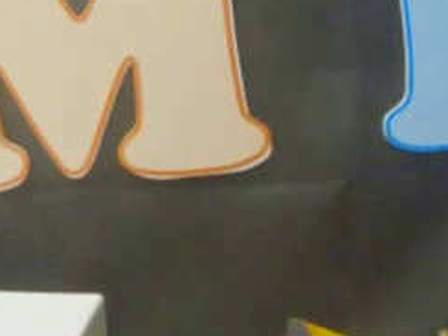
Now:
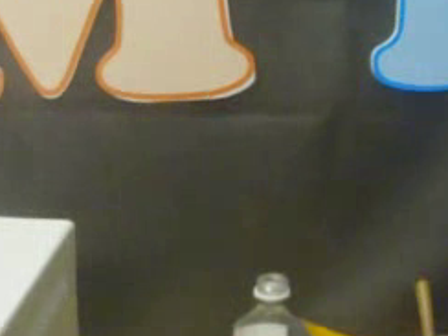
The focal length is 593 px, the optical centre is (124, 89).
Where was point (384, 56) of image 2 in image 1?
[396, 119]
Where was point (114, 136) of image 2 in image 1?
[140, 213]
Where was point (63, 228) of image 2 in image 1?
[93, 302]
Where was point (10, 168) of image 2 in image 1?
[39, 246]
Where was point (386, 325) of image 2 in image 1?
out of view
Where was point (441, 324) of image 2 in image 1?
out of view
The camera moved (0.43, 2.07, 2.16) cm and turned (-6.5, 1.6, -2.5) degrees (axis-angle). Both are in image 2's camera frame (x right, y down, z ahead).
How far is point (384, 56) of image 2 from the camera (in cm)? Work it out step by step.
Match in image 1: (396, 119)
Lens distortion: too large to triangulate
Depth by eye ≈ 55.4 cm
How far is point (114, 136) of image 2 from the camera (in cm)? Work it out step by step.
Match in image 1: (140, 213)
Lens distortion: too large to triangulate
Depth by eye ≈ 58.4 cm
